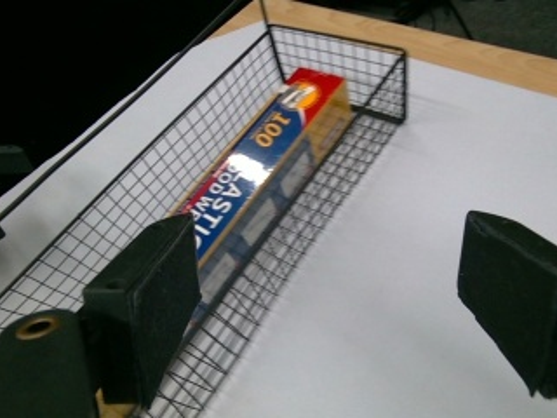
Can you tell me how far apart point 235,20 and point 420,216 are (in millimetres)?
409

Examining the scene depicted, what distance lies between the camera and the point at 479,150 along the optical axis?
31.8cm

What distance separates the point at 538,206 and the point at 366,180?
13.5 cm

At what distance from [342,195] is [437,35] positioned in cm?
26.0

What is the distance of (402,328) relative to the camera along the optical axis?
10.09 inches

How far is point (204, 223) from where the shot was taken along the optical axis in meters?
0.272

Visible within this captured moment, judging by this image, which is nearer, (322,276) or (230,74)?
(322,276)

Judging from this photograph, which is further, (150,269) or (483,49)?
(483,49)

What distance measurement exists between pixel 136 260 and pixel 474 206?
0.284 metres

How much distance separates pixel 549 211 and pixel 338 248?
16.1 cm

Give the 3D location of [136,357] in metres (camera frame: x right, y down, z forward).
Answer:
(-0.025, 0.026, 0.067)

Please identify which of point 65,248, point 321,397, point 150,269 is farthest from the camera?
point 65,248

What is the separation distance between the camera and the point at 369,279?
28.1cm

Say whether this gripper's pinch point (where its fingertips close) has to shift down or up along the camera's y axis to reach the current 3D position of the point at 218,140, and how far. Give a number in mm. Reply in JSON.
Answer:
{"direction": "up", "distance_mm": 80}

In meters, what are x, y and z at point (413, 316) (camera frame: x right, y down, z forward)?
(0.094, 0.075, 0.259)

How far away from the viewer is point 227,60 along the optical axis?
0.487m

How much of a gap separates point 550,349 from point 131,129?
18.21 inches

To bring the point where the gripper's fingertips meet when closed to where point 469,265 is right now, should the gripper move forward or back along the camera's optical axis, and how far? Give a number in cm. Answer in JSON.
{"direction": "back", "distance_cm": 2.1}

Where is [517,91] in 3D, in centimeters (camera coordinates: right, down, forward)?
(22.5, -11.0, 34.2)

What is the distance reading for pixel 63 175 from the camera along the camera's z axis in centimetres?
43.8

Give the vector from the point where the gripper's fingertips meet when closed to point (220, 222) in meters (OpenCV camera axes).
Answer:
(-0.055, 0.003, 0.158)

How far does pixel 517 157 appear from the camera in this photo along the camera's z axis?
0.305m

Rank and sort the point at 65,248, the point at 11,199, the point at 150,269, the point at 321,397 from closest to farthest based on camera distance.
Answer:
1. the point at 150,269
2. the point at 321,397
3. the point at 65,248
4. the point at 11,199

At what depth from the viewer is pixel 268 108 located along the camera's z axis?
327 millimetres

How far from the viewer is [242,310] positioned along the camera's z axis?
292 mm

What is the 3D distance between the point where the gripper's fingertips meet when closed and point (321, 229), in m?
0.205
